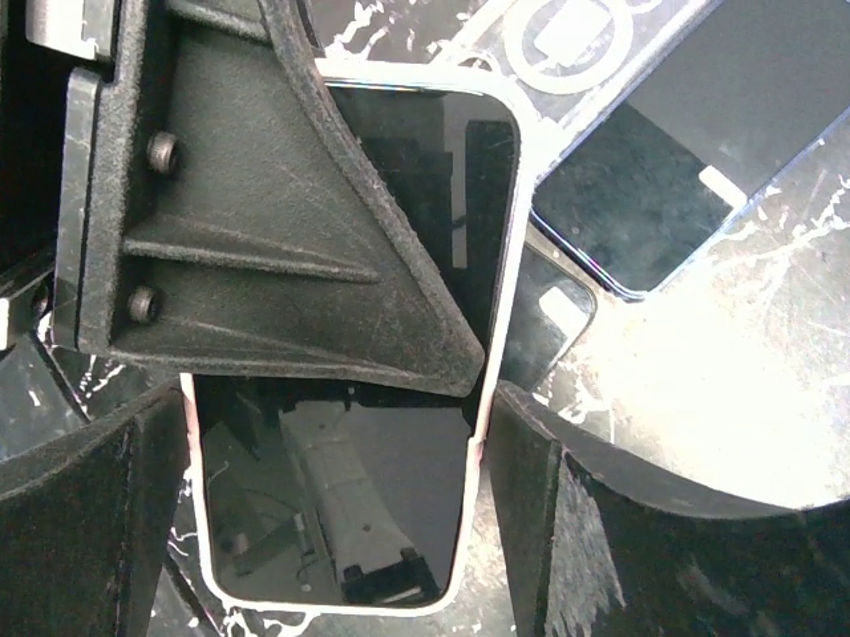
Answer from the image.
Q1. I'm aiming for the phone @ [776, 65]: left or right from here?
A) right
B) left
A1. A

Q2. How far must the end effector move forward until its tips are level with the phone @ [776, 65]?
A) 31 centimetres
B) 15 centimetres
A2. B

